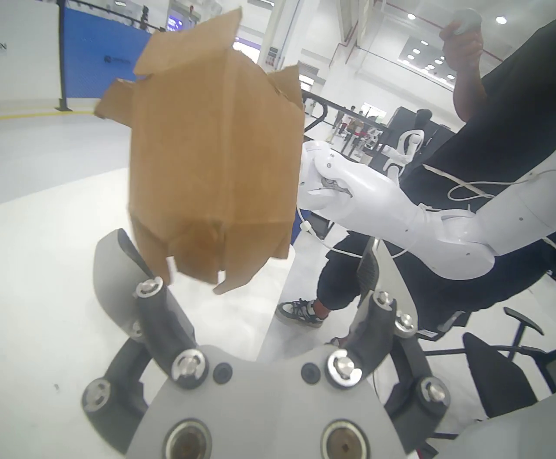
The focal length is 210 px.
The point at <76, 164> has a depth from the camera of 1.617 m.
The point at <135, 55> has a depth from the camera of 2.608 m.
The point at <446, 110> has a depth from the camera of 5.045 m.
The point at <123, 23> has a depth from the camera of 2.286 m.
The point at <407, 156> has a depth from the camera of 2.531 m.
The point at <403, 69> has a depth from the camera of 5.340 m.
